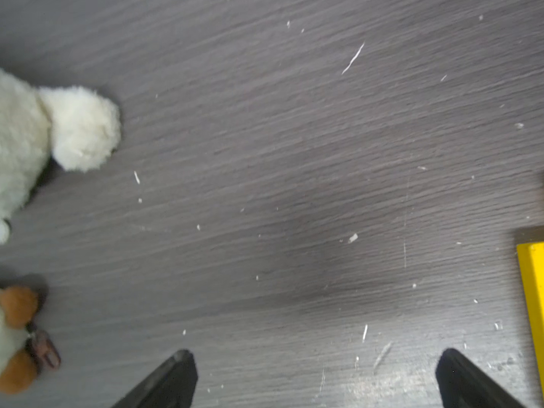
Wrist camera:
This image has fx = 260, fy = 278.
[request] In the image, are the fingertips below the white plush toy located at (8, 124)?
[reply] Yes.
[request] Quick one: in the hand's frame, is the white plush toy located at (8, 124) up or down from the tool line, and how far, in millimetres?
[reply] Move the gripper 65mm up.
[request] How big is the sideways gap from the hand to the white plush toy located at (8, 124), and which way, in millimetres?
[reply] From here, 204mm to the left.
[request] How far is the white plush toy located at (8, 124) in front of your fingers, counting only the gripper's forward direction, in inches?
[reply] 4.7in forward.
